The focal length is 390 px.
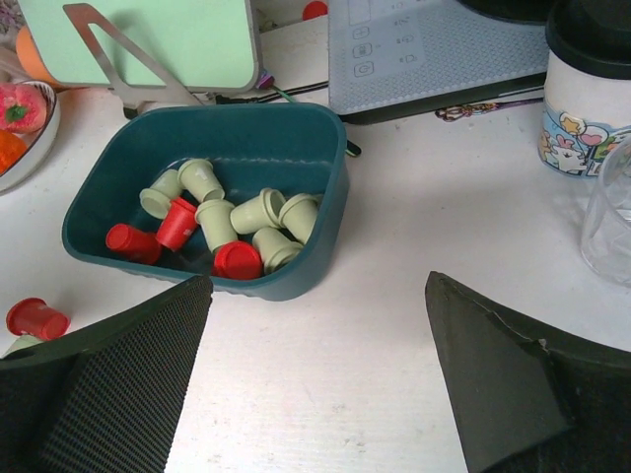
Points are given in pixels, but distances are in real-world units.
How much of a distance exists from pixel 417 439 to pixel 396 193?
0.187 metres

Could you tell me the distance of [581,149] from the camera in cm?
26.1

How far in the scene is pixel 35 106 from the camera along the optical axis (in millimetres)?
515

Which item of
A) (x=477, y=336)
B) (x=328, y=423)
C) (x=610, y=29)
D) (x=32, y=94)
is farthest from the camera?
(x=32, y=94)

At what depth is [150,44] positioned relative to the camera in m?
0.396

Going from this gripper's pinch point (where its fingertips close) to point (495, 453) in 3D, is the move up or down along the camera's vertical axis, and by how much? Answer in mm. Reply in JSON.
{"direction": "down", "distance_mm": 34}

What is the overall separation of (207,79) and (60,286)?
0.261 meters

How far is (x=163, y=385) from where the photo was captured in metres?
0.107

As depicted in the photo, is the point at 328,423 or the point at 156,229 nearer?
the point at 328,423

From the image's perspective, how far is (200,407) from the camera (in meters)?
0.292

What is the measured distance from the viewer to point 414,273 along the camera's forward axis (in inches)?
11.49

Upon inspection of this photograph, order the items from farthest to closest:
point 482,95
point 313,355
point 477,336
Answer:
point 482,95 → point 313,355 → point 477,336

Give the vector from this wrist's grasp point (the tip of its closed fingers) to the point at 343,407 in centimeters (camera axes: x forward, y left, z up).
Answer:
(11.4, -2.3, -9.7)

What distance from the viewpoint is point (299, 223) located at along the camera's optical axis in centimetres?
30.6

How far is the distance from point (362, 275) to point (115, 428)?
0.234 meters

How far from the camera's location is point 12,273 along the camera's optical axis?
429 mm

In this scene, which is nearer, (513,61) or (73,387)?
(73,387)

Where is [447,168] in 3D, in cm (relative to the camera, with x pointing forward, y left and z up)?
(32.7, -10.9, 6.0)

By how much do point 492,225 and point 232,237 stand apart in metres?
0.210

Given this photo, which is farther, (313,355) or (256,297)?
(256,297)

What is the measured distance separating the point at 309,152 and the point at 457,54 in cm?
14.9

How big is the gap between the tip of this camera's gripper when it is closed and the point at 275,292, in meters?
0.129

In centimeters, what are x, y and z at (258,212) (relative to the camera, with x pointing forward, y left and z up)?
(32.2, 4.9, 2.2)

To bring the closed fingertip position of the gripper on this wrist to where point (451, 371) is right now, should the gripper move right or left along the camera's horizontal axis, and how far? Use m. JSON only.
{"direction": "right", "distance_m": 0.047}

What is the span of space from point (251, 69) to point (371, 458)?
0.334 metres

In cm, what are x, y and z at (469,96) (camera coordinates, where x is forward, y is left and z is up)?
(31.1, -12.2, 11.6)

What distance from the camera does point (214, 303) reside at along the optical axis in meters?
0.331
